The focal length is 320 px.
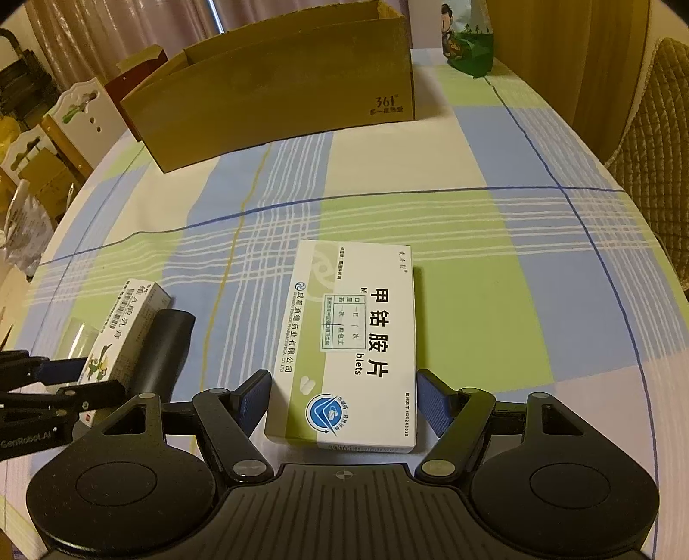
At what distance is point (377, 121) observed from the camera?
1.068ft

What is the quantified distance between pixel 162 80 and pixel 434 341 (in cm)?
37.4

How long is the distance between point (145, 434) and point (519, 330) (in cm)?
19.5

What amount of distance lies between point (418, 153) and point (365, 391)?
0.811ft

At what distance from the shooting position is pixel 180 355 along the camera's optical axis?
208 mm

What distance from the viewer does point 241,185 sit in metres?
0.31

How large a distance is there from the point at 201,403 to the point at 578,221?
0.942 ft

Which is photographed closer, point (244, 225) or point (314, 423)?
point (314, 423)

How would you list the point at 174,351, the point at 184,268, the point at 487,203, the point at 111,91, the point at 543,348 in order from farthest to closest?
the point at 111,91 → the point at 184,268 → the point at 487,203 → the point at 174,351 → the point at 543,348

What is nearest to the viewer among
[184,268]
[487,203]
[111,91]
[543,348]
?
[543,348]

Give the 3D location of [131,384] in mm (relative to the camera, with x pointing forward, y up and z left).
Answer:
(194, -63, 157)

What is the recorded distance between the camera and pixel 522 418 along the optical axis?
7.8 cm

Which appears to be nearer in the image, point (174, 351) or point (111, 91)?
point (174, 351)

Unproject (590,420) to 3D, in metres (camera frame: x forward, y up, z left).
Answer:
(0.137, -0.071, -0.144)

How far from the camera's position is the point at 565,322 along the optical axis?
0.569 feet

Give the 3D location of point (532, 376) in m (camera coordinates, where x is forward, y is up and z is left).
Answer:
(0.161, -0.046, -0.110)

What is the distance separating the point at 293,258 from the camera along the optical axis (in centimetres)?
24.1

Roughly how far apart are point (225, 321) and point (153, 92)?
285mm

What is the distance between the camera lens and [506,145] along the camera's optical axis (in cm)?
27.8

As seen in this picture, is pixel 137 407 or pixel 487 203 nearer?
pixel 137 407

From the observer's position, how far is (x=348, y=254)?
0.17 metres

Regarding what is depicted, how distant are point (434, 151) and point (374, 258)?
0.18 meters

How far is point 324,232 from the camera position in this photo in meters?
0.25
